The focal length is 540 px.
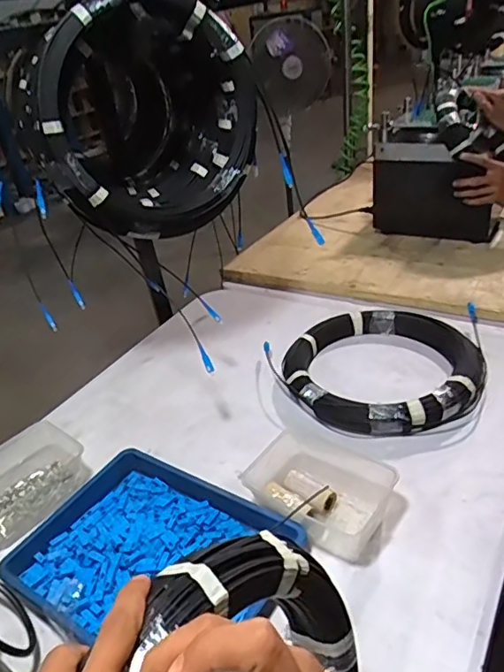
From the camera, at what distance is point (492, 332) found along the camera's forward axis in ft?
3.214

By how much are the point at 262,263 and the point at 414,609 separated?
881mm

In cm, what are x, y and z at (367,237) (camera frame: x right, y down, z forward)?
(30.0, -25.6, 139.6)

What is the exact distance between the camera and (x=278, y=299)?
3.914 ft

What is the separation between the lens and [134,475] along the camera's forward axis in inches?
31.00

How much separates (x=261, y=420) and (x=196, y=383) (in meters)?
0.156

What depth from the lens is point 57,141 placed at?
67.0 centimetres

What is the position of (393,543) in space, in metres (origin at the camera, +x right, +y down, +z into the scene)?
(0.173, 0.252, 0.653)

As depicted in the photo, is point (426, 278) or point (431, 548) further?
point (426, 278)

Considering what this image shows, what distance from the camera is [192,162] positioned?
93.1 centimetres

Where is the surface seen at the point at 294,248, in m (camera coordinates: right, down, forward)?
(0.104, -0.218, 1.329)

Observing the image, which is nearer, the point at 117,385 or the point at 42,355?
the point at 117,385

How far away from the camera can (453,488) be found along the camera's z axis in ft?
2.311

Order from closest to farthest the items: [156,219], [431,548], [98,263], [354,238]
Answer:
[431,548] → [156,219] → [354,238] → [98,263]

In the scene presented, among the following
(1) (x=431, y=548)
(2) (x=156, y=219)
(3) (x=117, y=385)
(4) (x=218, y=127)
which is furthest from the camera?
(3) (x=117, y=385)

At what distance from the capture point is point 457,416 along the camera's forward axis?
79.2 cm

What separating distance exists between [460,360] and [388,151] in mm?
586

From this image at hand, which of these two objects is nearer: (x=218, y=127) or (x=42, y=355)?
(x=218, y=127)

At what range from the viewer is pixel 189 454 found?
0.835 m

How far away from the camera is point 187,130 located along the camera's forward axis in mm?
963

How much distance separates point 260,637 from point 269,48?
2754 mm

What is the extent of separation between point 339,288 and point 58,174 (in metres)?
0.661

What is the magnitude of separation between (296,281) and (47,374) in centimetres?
127.7
